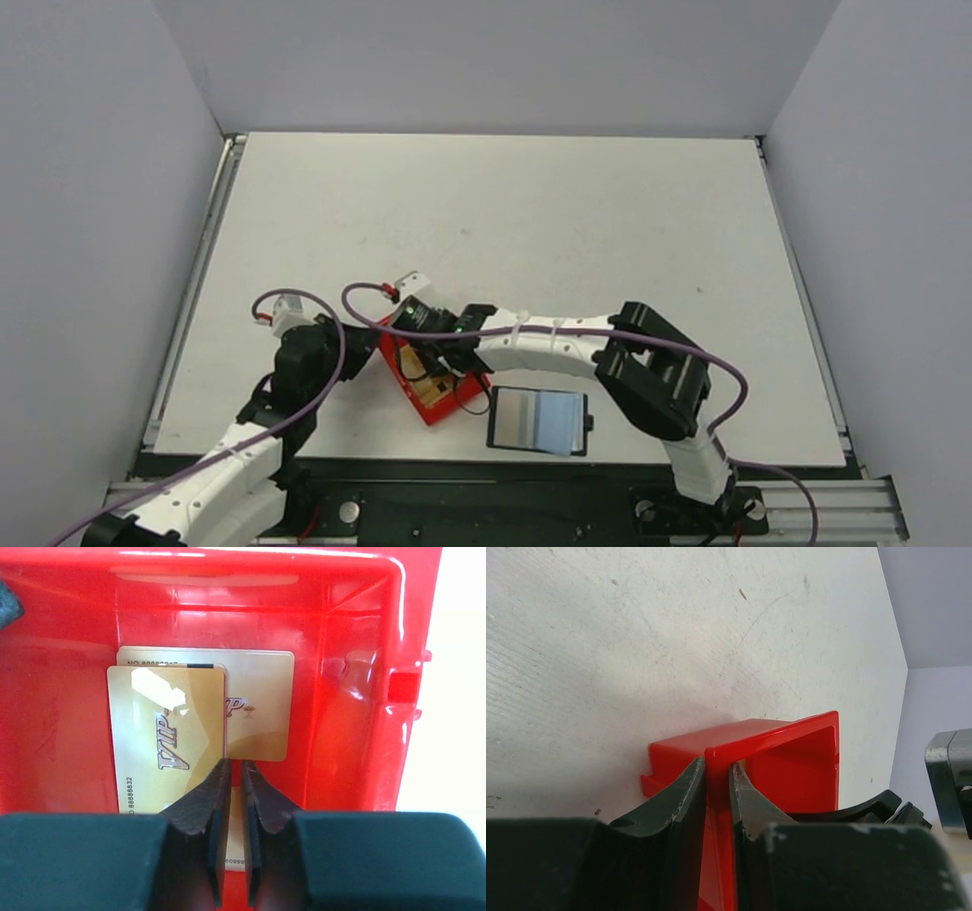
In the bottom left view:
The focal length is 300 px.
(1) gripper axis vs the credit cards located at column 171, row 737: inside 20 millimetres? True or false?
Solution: False
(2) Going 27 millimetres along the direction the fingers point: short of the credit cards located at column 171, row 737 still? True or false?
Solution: False
